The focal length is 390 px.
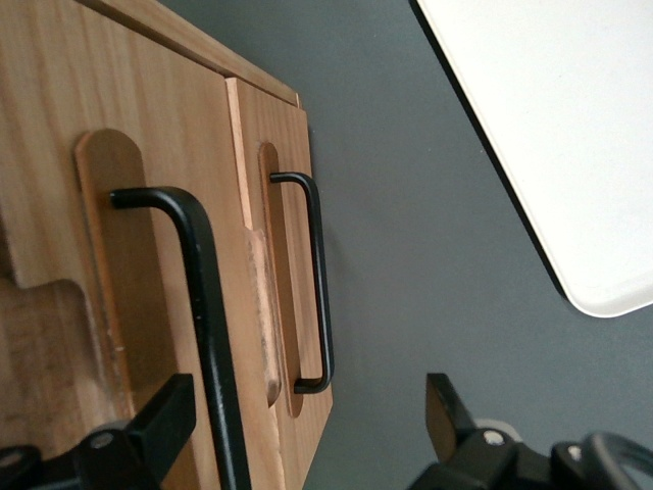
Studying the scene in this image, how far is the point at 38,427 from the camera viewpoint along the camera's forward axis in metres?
0.112

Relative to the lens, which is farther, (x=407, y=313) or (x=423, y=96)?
(x=407, y=313)

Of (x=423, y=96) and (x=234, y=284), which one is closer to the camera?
(x=234, y=284)

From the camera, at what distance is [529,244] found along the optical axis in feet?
1.226

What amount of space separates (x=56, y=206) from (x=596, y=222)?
0.403 metres

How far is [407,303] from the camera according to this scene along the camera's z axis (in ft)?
1.355

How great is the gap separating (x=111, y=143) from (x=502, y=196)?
0.334m

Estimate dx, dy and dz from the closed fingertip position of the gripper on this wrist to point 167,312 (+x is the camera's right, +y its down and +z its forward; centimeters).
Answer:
(-5.9, -2.5, 0.9)

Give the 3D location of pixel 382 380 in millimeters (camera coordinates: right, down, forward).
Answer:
(57, 150, 437)

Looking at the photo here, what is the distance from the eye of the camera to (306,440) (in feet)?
1.123

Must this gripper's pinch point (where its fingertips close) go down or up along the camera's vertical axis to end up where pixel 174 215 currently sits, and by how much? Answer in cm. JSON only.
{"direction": "up", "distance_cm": 6.3}

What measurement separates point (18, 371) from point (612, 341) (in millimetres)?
449

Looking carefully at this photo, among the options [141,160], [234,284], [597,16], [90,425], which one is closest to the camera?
[90,425]

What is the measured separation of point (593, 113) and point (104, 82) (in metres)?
0.373

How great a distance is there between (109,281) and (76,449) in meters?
0.055

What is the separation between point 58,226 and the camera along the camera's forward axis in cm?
12.0

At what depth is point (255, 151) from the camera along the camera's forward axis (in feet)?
0.855

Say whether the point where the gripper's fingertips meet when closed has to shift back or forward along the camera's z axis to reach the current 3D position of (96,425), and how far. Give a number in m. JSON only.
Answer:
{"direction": "back", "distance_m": 0.025}

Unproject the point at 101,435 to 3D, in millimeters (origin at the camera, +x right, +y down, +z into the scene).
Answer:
(-60, 49, 101)

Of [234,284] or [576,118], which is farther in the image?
[576,118]

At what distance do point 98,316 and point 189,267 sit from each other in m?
0.035

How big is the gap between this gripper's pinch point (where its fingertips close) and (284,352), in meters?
0.144

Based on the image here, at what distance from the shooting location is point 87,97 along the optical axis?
13.3cm

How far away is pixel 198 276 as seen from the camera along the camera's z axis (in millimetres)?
135

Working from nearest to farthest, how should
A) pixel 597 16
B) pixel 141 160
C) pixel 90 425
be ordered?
pixel 90 425 → pixel 141 160 → pixel 597 16

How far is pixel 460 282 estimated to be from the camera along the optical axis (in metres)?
0.396

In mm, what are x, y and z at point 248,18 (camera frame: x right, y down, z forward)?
(-82, -225, 387)
